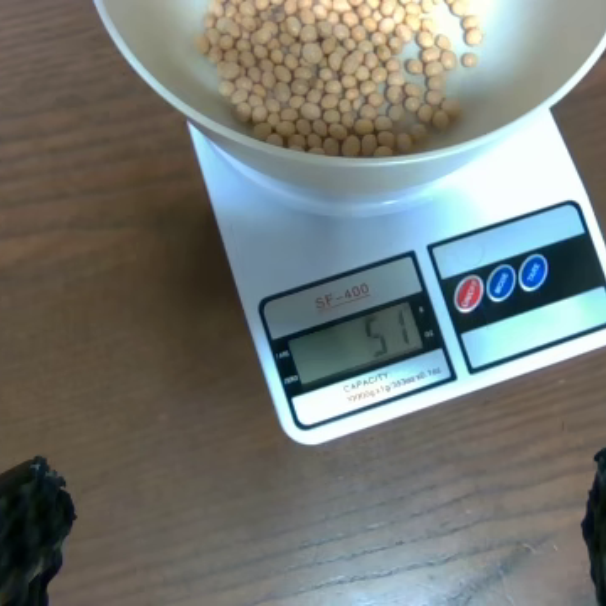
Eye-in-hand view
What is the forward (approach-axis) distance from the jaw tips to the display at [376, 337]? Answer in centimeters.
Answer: 12.2
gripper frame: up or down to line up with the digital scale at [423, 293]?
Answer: down
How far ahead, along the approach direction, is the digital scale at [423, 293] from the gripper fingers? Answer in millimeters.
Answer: 132
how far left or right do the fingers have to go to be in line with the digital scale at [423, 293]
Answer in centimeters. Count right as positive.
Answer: +3.9
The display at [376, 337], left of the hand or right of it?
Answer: right
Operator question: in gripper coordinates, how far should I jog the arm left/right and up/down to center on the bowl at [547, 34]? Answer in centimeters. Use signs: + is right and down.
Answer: [+7.7, -7.3]
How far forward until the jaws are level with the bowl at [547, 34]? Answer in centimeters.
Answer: 14.0
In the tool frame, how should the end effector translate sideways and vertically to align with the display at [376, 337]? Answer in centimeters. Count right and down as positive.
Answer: [+2.0, +3.7]
